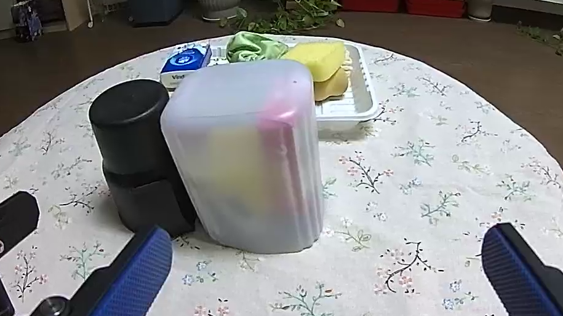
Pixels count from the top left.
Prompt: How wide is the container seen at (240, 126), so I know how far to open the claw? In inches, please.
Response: 3.9in

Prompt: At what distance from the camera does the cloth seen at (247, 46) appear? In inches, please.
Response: 17.7in

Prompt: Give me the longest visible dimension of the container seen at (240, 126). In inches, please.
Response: 5.7in

